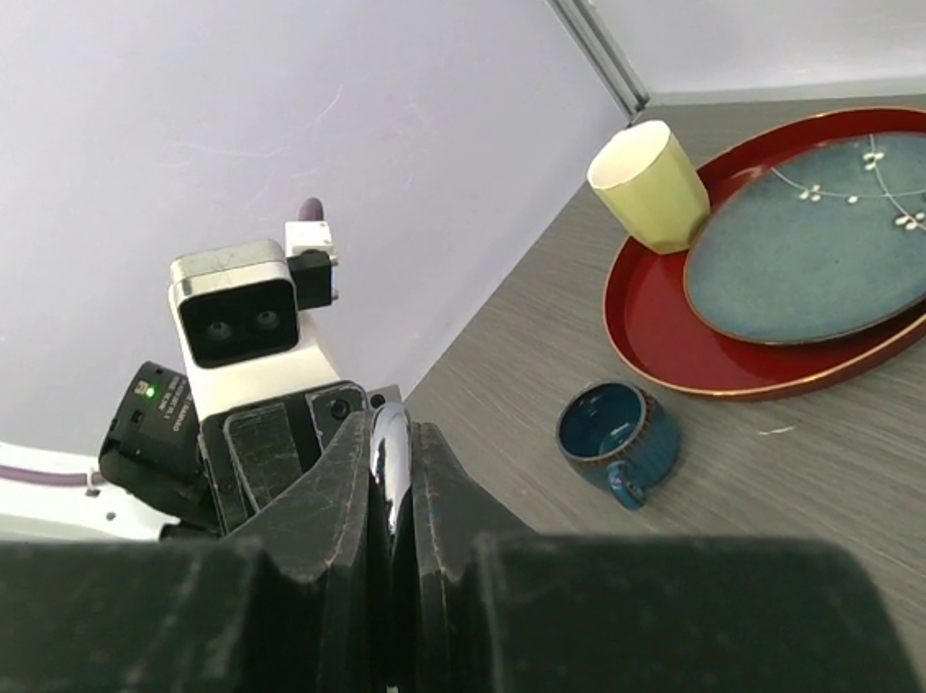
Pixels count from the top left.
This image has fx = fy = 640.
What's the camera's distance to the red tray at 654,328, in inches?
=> 23.5
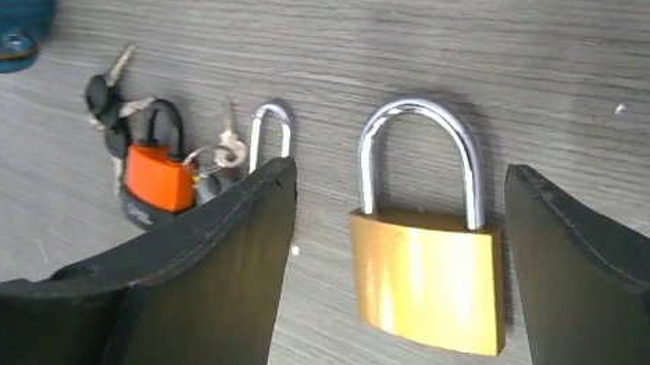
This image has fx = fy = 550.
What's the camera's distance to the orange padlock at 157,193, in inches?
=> 11.5
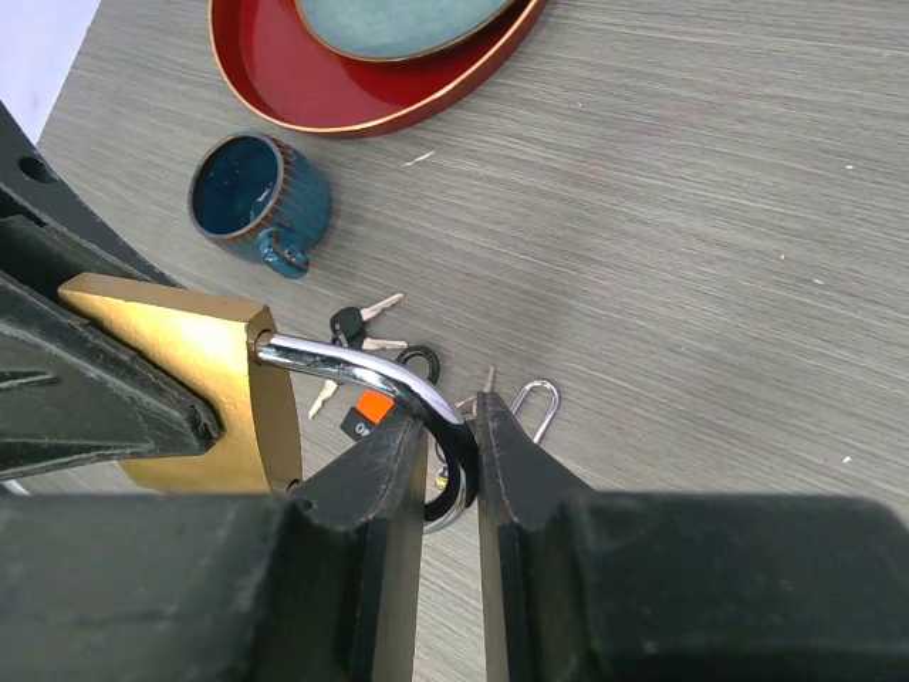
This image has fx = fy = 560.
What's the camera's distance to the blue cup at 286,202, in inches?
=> 14.1
